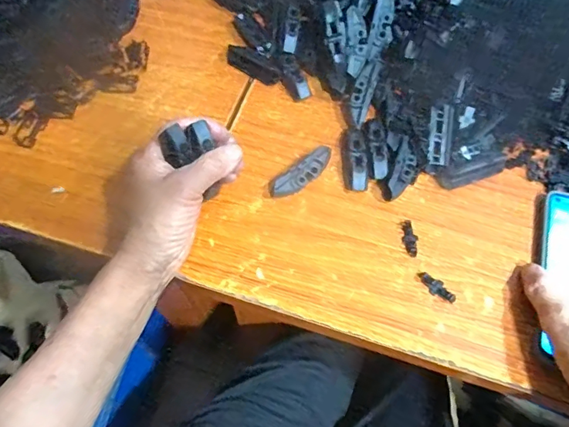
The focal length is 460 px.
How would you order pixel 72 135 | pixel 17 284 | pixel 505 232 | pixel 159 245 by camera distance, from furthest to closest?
1. pixel 17 284
2. pixel 72 135
3. pixel 505 232
4. pixel 159 245

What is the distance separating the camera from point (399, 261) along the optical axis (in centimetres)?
40.4

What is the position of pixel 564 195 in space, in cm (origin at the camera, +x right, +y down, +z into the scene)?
(26.7, -1.8, 43.4)

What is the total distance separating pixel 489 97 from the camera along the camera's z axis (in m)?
0.451

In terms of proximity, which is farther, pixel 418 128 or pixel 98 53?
pixel 98 53

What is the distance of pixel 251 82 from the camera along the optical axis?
507 millimetres

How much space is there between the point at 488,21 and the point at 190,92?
31.1cm

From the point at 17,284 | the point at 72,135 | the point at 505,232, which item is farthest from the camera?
the point at 17,284

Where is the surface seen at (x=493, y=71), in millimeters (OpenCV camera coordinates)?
(204, -139, 445)

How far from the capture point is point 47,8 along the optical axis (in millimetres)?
529

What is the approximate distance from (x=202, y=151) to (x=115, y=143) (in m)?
0.139

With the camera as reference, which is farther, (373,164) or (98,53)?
(98,53)

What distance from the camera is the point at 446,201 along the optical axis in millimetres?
436

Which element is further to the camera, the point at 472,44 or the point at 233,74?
the point at 233,74

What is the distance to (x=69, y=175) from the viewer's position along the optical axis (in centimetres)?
45.1

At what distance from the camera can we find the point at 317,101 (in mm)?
492

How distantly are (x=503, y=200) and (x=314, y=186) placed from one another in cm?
18.3

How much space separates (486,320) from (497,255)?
0.209 ft

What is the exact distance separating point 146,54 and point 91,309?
31.6 cm

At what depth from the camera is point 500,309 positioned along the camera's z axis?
38.6 centimetres

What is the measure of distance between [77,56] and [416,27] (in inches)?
14.55

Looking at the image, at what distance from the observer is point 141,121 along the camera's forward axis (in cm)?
48.7

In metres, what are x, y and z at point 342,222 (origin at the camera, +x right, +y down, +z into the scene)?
(0.054, 0.008, 0.424)
